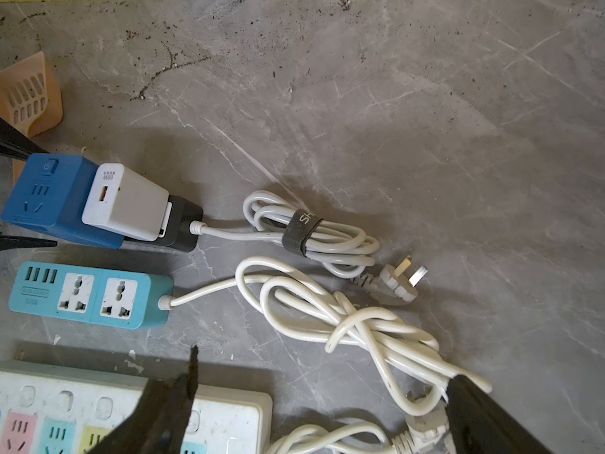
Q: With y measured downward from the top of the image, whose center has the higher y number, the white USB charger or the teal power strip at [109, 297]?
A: the teal power strip
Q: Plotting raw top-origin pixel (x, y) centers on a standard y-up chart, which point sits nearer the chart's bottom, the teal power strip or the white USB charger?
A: the white USB charger
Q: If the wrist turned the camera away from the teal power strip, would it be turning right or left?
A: right
